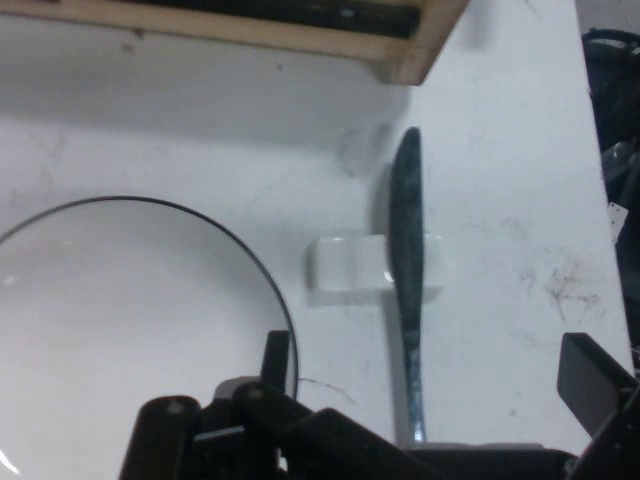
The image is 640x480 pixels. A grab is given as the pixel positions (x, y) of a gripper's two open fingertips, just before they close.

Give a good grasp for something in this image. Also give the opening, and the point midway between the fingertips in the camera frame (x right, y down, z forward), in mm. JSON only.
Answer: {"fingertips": [[299, 255], [455, 254]], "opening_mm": 86, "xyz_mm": [32, 9, 332]}

